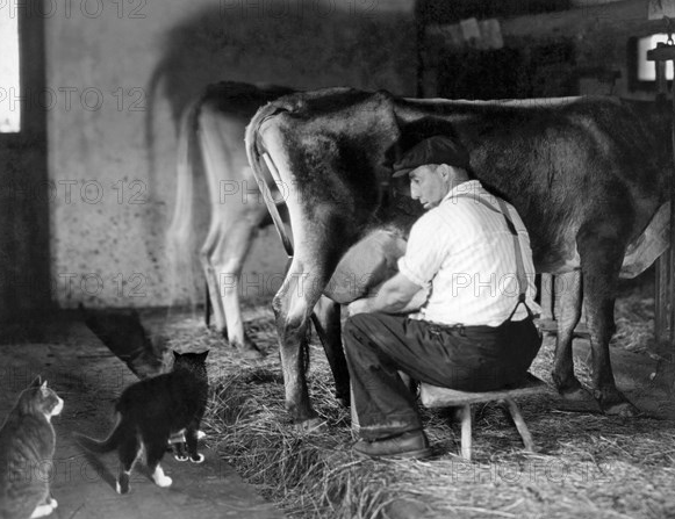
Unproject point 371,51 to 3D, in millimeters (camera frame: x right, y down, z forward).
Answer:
(280, -1731, 8283)

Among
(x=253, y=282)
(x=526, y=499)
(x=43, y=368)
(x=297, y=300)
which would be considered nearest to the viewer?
(x=526, y=499)

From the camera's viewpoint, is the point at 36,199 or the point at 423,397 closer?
the point at 423,397

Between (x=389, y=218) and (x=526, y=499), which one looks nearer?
(x=526, y=499)

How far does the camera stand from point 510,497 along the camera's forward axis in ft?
14.3

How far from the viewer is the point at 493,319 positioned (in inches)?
184

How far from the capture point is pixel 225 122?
7.58 metres

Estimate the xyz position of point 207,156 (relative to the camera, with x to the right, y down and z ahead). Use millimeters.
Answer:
(-1006, -799, 7688)

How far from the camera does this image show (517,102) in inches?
248

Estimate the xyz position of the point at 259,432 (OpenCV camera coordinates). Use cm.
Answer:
(-44, 98, 565)

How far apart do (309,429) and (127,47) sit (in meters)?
4.03

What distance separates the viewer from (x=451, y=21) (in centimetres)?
836

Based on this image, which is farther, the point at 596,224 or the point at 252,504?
the point at 596,224

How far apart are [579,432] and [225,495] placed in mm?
2001

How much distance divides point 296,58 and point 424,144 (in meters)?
3.82

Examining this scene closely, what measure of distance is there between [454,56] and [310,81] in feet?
4.03

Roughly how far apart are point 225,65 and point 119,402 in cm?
448

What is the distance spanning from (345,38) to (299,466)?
4.28 m

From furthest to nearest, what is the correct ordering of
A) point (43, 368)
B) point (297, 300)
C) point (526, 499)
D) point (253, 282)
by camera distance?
1. point (253, 282)
2. point (43, 368)
3. point (297, 300)
4. point (526, 499)

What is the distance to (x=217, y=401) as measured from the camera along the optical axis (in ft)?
20.7

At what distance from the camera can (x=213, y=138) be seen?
7.63 meters

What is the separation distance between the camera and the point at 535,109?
631 cm

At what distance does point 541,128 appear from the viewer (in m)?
6.25
